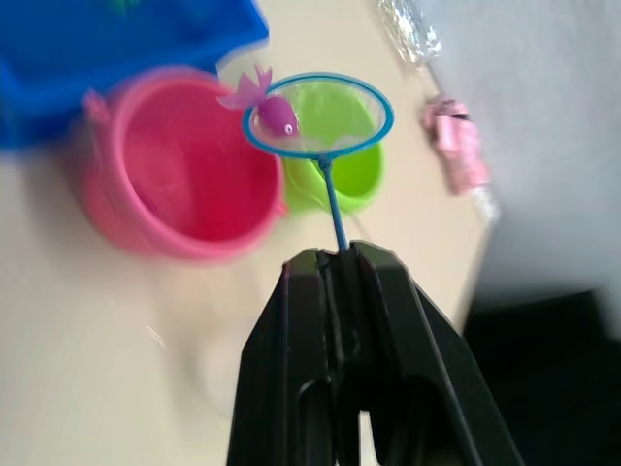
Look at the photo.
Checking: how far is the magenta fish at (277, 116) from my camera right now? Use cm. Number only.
19.7
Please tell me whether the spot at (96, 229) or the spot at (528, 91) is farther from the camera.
spot at (528, 91)
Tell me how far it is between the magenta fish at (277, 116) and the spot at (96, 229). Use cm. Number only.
16.1
